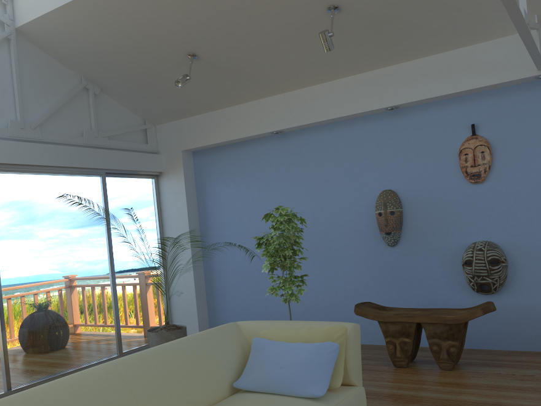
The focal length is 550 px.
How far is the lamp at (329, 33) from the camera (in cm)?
422.8
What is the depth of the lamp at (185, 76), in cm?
500.7
